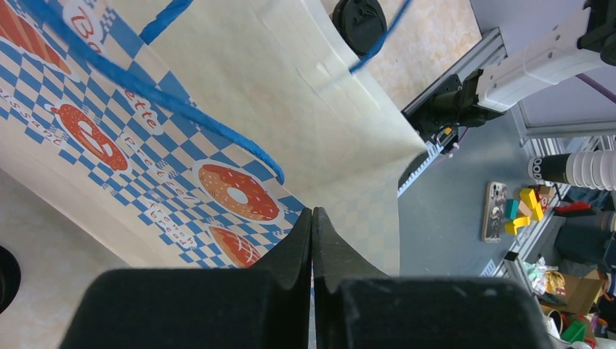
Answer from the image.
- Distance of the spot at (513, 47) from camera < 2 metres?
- Yes
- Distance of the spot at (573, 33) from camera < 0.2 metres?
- No
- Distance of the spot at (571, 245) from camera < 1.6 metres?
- Yes
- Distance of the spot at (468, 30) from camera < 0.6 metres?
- No
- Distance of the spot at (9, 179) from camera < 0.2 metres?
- No
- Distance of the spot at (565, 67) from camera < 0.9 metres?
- Yes
